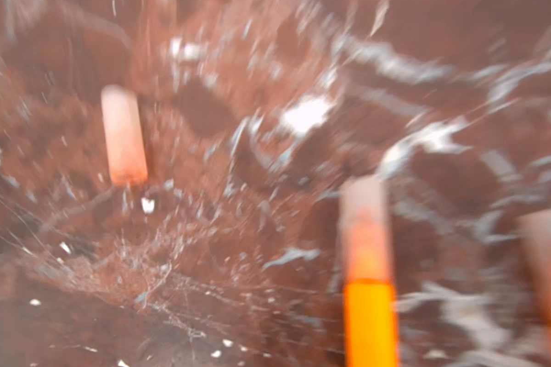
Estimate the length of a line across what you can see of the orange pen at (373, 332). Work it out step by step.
Real span ≈ 1.7 cm
Edge pixels: (345, 334), (397, 332)
Span in the image = √((397 − 345)² + (334 − 332)²) = 52 px
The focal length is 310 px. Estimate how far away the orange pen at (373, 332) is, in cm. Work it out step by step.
Depth = focal length × real span / span in the image = 310 × 1.7 / 52 = 10.1 cm
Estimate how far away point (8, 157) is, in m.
0.154
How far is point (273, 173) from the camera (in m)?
0.132
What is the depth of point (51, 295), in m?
0.138
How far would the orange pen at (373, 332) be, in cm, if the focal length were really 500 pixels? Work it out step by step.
Depth = focal length × real span / span in the image = 500 × 1.7 / 52 = 16.3 cm
